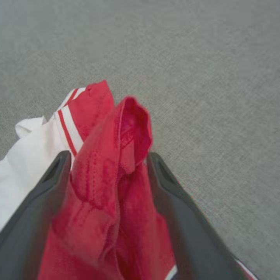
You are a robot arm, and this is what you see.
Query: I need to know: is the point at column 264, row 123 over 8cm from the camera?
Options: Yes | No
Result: Yes
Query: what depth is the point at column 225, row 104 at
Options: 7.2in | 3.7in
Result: 7.2in
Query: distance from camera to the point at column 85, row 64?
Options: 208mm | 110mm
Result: 208mm
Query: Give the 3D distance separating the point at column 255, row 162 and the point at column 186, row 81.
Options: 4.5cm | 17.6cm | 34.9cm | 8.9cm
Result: 8.9cm
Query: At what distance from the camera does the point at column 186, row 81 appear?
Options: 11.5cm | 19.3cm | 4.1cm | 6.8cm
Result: 19.3cm
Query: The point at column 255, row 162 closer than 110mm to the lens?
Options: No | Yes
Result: No
